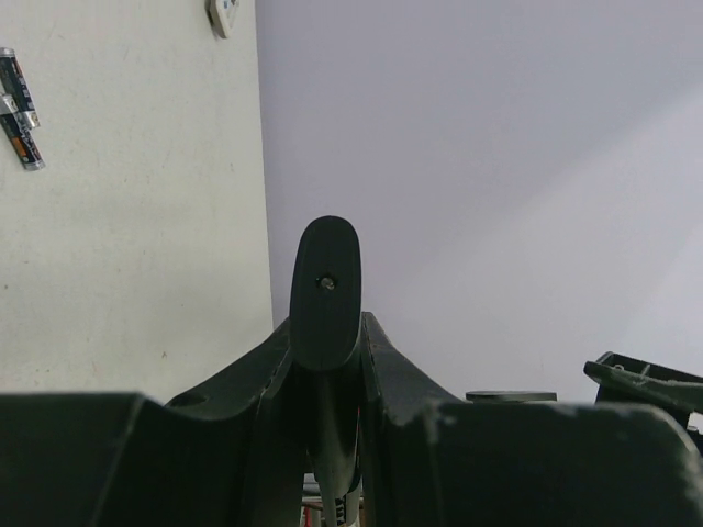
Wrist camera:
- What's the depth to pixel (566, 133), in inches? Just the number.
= 31.6
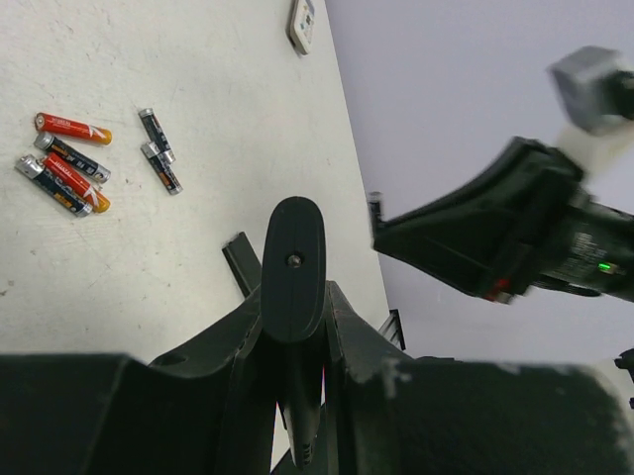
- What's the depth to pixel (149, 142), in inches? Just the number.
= 11.3
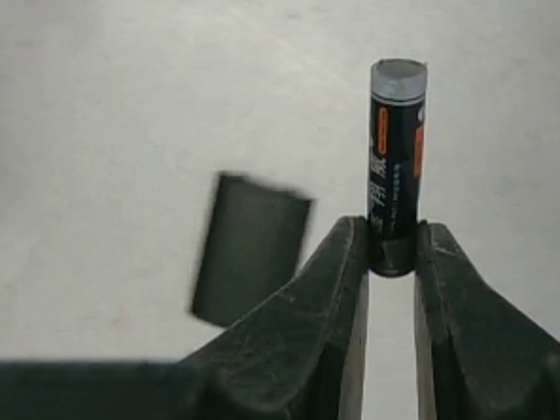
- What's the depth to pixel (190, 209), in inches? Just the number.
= 12.2
